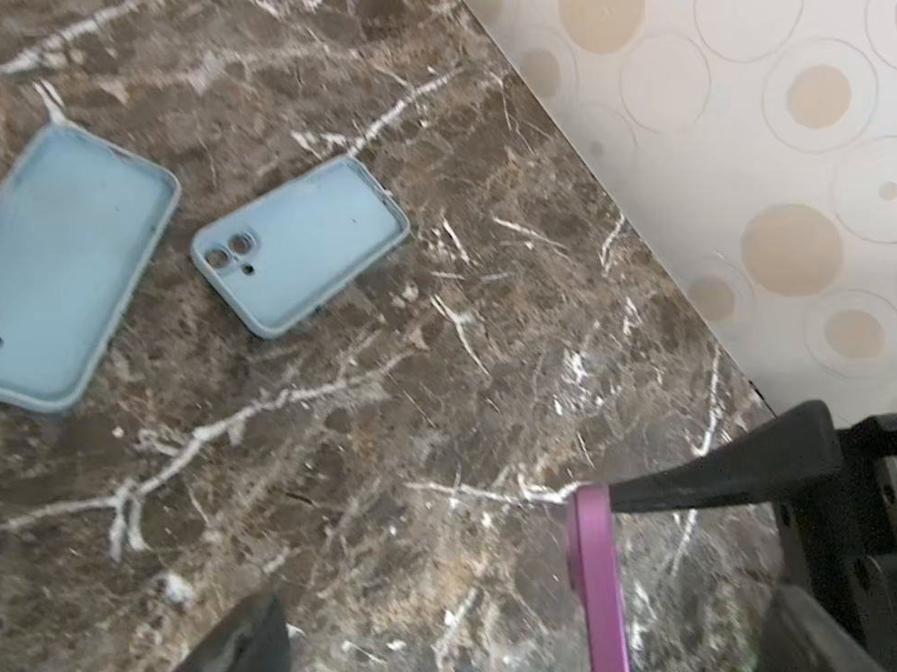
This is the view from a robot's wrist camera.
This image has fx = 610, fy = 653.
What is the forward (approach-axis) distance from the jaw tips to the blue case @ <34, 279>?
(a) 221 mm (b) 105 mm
(a)
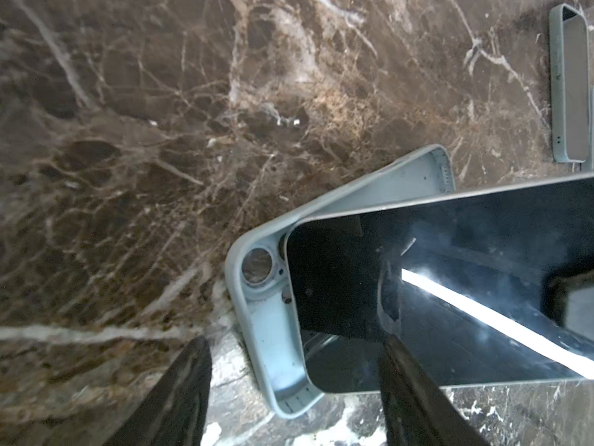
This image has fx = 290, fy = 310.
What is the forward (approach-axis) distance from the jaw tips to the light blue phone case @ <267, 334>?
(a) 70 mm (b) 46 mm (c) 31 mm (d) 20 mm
(d)
